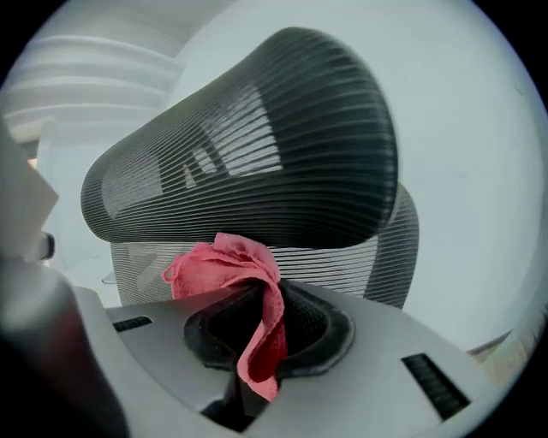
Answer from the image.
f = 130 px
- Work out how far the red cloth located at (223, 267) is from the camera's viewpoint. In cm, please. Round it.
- approximately 11 centimetres
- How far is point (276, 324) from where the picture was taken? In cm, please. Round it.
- approximately 9 centimetres
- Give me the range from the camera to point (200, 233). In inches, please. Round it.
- approximately 5 inches
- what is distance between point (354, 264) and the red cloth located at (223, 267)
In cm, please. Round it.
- approximately 13 centimetres
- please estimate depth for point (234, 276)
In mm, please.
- approximately 109 millimetres
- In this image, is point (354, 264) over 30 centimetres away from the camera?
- no
